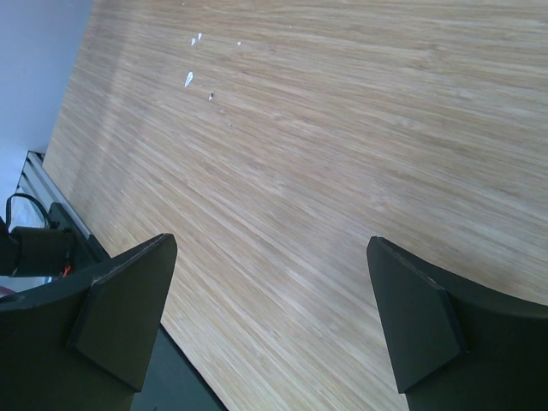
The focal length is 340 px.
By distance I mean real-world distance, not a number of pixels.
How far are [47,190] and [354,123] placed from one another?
1.748 feet

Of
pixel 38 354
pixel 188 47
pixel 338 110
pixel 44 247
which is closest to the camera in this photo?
pixel 38 354

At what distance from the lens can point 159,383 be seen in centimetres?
30.1

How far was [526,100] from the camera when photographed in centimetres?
16.3

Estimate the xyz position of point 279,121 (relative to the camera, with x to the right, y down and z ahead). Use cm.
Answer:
(0.3, -6.5, 25.9)

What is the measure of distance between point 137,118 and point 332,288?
0.313 metres

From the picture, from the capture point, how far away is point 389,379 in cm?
18.4

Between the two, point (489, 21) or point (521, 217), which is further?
point (489, 21)

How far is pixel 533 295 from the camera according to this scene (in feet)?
0.496

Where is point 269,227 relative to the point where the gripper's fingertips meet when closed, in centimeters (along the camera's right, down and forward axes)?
(-0.2, -0.1, 10.2)

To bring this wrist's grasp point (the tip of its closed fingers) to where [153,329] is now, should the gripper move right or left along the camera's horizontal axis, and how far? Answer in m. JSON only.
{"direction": "left", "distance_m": 0.043}

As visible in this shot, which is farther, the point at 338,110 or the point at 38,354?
the point at 338,110

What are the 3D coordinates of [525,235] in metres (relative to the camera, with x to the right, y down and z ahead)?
(0.118, 0.014, 0.156)

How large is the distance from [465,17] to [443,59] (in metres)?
0.024

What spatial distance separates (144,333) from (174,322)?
202 mm

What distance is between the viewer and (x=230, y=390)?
25.3 cm

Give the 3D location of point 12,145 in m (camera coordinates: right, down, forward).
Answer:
(-0.487, -0.110, 0.615)

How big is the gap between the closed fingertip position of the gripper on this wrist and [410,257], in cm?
6.0

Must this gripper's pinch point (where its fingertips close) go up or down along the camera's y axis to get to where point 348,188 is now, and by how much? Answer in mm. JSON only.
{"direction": "up", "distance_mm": 28}

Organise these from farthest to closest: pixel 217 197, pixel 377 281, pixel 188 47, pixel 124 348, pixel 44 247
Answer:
pixel 44 247 → pixel 188 47 → pixel 217 197 → pixel 377 281 → pixel 124 348

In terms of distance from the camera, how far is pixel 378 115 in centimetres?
21.0

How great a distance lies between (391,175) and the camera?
19.9cm

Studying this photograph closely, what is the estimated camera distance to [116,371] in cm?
9.8

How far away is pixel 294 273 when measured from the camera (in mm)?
232

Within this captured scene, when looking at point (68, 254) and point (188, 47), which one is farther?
point (68, 254)

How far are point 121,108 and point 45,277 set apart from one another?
24.2 centimetres

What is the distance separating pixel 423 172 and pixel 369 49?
9.3 centimetres
